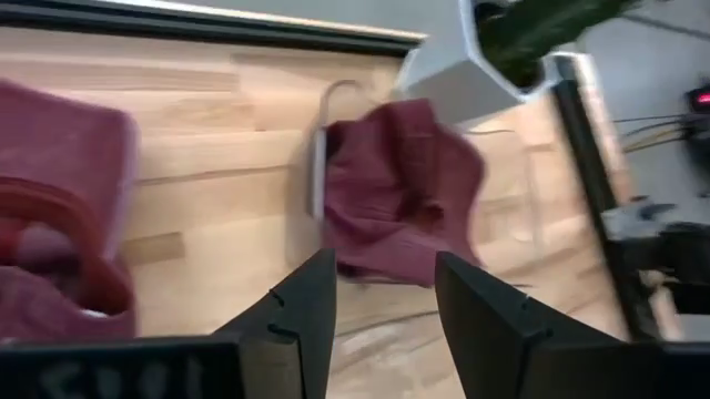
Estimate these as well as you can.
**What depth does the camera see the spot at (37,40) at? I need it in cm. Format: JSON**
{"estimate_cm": 30.3}

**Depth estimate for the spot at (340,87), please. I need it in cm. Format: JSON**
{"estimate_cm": 44.5}

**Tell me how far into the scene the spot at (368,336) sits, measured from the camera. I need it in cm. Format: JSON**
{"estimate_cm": 38.4}

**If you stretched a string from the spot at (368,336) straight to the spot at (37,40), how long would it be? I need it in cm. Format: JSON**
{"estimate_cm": 40.8}

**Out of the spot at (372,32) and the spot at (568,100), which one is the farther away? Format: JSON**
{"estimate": "spot at (568,100)"}

